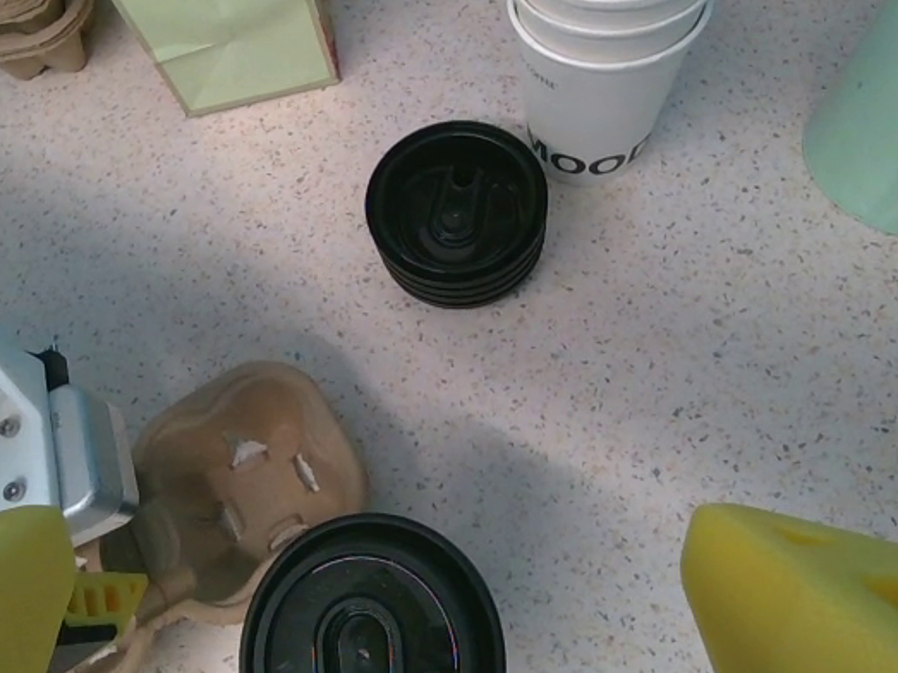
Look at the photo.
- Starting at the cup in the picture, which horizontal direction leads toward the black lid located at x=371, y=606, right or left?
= left
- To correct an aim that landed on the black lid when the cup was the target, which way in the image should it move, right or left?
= right
